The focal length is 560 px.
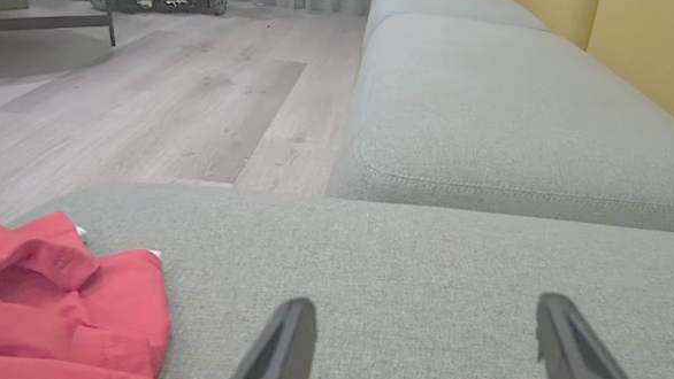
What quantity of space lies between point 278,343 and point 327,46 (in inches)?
110.70

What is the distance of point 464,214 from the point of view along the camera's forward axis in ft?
1.565

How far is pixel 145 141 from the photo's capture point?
1567 millimetres

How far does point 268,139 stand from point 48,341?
1.407 metres

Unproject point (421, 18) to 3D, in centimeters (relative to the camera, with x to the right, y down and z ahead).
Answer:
(22.1, -43.5, 149.1)

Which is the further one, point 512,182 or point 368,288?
point 512,182

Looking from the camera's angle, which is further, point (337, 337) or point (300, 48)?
point (300, 48)

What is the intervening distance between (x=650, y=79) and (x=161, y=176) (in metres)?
1.096

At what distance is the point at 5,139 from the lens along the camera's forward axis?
1.511m

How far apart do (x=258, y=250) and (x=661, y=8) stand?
1108 mm

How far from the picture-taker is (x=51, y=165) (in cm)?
139.4

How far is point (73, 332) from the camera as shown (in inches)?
10.41

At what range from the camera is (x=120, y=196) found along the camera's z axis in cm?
48.0

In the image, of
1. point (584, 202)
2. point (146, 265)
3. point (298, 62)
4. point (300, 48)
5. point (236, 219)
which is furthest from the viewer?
point (300, 48)

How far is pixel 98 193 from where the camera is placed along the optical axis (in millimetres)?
496

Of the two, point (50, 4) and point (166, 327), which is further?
point (50, 4)

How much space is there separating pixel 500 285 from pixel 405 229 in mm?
103

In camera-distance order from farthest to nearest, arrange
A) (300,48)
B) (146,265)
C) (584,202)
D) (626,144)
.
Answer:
(300,48)
(626,144)
(584,202)
(146,265)

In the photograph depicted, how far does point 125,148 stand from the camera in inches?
59.57

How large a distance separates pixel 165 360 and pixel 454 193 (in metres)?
0.405

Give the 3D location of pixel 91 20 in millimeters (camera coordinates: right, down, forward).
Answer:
(-923, -637, 2384)

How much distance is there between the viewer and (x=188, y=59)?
94.13 inches

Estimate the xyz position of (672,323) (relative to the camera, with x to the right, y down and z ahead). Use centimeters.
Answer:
(20.7, 8.1, 31.4)
